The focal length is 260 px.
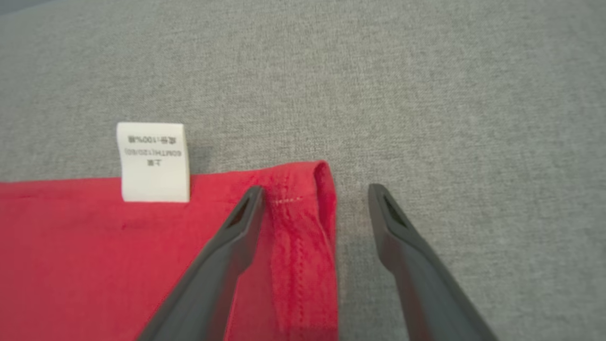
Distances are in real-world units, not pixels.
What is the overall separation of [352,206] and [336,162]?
0.020 m

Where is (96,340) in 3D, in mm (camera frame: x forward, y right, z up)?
(97, -79, -65)

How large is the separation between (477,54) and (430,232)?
9.1 centimetres

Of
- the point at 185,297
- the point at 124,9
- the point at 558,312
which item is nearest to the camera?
the point at 185,297

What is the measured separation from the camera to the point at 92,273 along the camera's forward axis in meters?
0.106

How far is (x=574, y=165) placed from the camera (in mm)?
102

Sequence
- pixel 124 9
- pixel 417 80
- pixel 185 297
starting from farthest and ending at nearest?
pixel 124 9
pixel 417 80
pixel 185 297

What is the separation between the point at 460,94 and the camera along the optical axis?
0.384 ft

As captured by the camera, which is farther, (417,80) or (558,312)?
(417,80)

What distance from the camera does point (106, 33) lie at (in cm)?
16.1

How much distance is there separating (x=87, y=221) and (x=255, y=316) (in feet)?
0.284

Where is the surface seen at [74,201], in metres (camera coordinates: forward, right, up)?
(0.119, -0.106, -0.014)

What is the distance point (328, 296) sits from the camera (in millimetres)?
92

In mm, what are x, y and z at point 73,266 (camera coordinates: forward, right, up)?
(108, -98, -41)

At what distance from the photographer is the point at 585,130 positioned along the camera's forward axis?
4.21 inches

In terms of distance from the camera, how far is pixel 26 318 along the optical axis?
10.3 cm

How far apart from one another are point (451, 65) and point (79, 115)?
192mm

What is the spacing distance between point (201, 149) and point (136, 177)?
2.8cm

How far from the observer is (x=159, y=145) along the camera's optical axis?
0.101 metres

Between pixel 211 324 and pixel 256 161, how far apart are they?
6.7 cm

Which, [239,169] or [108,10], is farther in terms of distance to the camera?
[108,10]

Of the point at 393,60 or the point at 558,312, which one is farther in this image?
the point at 393,60

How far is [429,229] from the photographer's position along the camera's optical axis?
9.9cm
